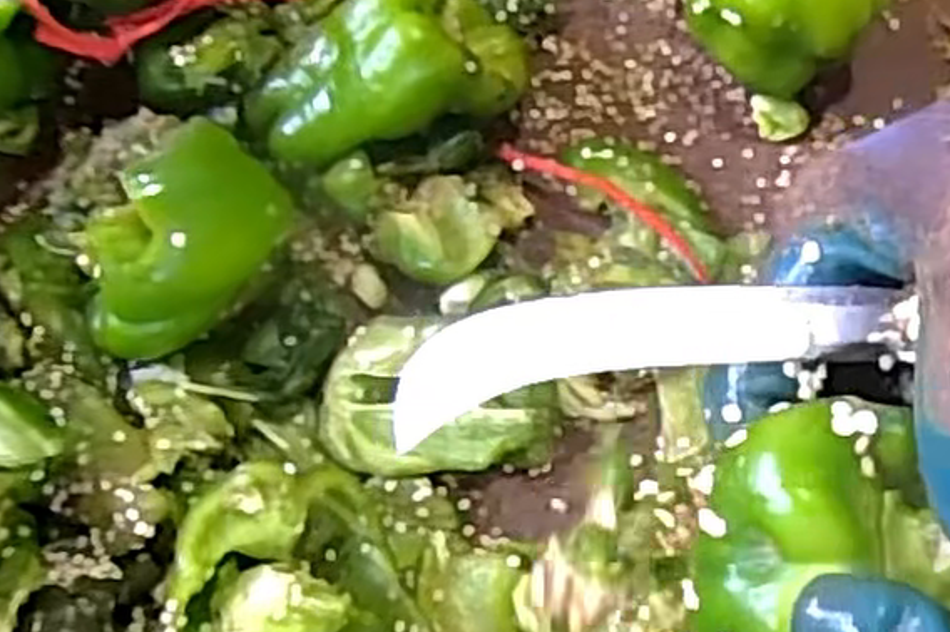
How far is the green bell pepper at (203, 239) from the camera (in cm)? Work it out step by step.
Edge pixels: (257, 157), (93, 338)
True span: about 8.4 cm
Span in the image = sqrt((257 - 93)^2 + (338 - 157)^2) = 244 px
Focal length: about 1190 px
Distance from the camera = focal length * true span / span in the image = 1190 * 8.4 / 244 = 41.0 cm
